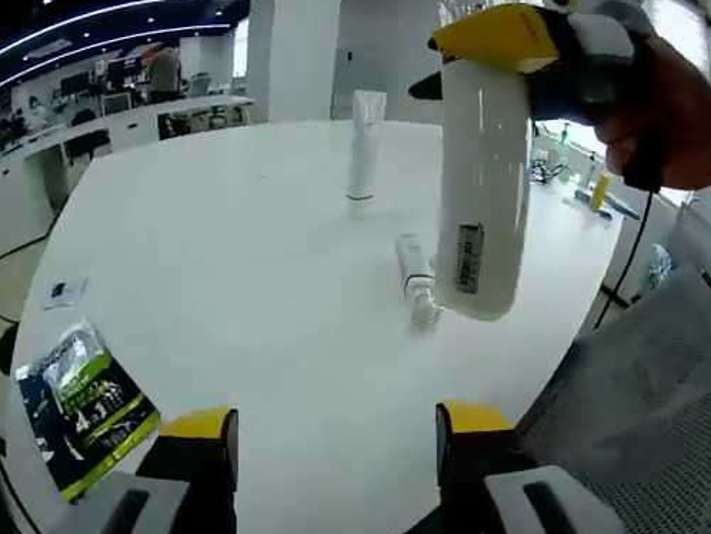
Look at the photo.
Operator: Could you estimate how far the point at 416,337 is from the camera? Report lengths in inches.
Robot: 10.5 in
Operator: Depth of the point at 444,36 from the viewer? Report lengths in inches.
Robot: 3.2 in
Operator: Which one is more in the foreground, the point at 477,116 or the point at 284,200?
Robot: the point at 477,116
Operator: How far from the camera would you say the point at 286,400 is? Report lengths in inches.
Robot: 7.8 in
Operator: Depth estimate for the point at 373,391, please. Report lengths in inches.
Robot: 8.5 in
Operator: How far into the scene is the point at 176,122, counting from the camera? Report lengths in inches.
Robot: 135.9 in
